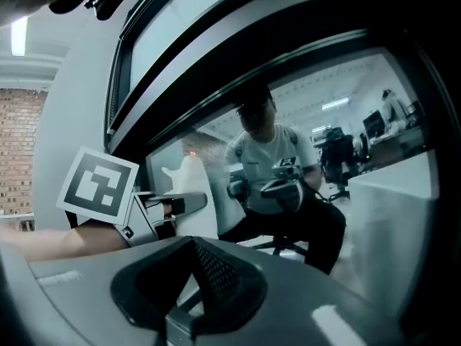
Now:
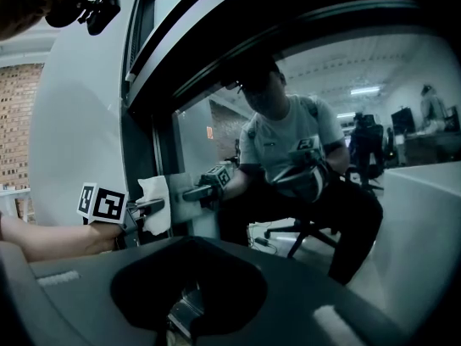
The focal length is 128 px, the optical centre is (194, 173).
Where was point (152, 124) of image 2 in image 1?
hidden
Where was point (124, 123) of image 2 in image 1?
hidden
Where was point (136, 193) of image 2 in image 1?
hidden
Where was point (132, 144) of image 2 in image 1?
hidden
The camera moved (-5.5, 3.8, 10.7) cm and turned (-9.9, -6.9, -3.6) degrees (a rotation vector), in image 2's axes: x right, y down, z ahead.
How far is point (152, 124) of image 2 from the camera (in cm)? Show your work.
Match in image 1: hidden, so can't triangulate
Depth by eye ≈ 40.7 cm
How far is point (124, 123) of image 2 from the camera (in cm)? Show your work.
Match in image 1: hidden, so can't triangulate
Depth by eye ≈ 35.0 cm
